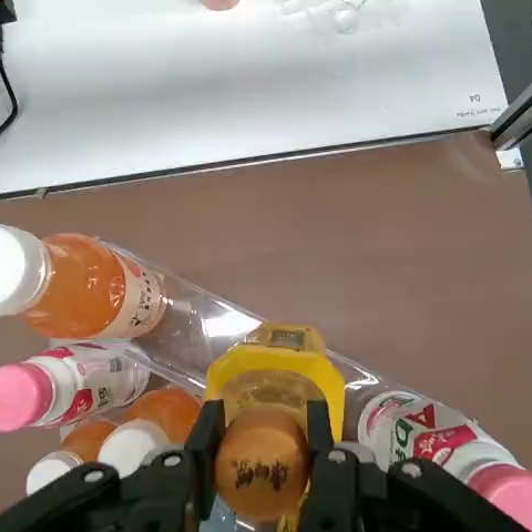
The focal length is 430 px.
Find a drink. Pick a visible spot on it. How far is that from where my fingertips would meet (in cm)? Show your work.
Where the fingertips would meet: pixel (268, 418), depth ≈ 15.6 cm
Drink: pixel (74, 381), depth ≈ 30.1 cm
Ahead = object depth − fingertip depth = 30.1 − 15.6 = 14.5 cm
Right of the fingertips ≈ -14.5 cm
Down from the fingertips ≈ 2.6 cm
Distance = √(ahead² + right² + down²) = √(14.5² + (-14.5)² + 2.6²) = 20.7 cm
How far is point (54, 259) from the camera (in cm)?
20.8
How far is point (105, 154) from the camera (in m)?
0.601
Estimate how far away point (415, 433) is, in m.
0.250
